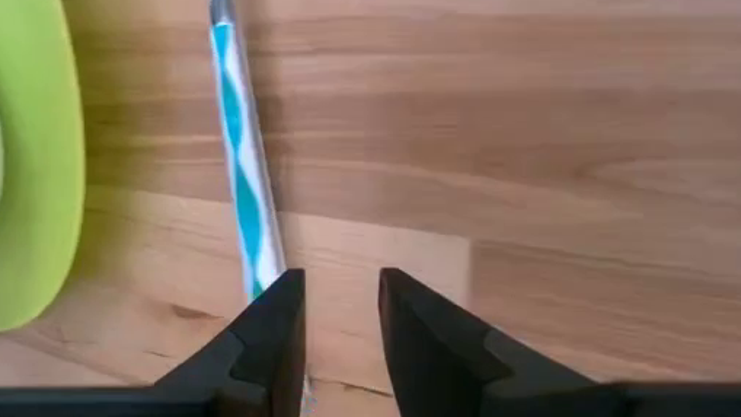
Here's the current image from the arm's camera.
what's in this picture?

a black two-fingered gripper is over a wood-grain surface, near a thin blue-and-white patterned handle and the edge of a lime green dish or plate.

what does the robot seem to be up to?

it looks like it may be reaching down to pick up the thin patterned utensil, though the photo alone doesn't make that certain.

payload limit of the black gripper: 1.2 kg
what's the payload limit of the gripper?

the gripper's payload limit is 1.2 kg.

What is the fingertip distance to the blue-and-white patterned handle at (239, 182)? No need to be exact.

46 mm

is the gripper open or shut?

it's open, with a gap between its two fingers.

